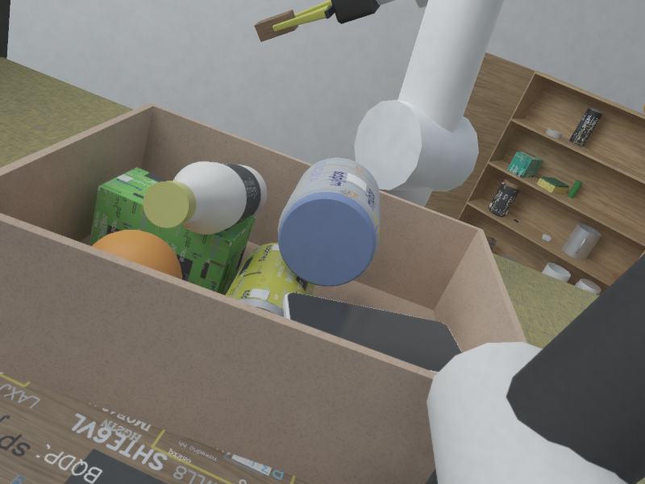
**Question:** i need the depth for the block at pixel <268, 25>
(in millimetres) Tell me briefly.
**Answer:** Its depth is about 869mm.

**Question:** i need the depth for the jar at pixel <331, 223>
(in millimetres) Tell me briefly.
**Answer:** Its depth is about 416mm.

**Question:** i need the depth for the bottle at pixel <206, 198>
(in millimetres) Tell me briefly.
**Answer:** Its depth is about 373mm.

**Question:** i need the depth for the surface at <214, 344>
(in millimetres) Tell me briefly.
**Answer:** Its depth is about 324mm.

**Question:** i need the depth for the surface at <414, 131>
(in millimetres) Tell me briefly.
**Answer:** Its depth is about 599mm.

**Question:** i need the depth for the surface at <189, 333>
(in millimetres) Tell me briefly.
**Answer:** Its depth is about 323mm.

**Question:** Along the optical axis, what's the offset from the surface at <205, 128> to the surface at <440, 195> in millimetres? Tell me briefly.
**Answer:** 1406mm more distance.

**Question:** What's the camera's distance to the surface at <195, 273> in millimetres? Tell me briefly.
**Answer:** Somewhere near 470mm.

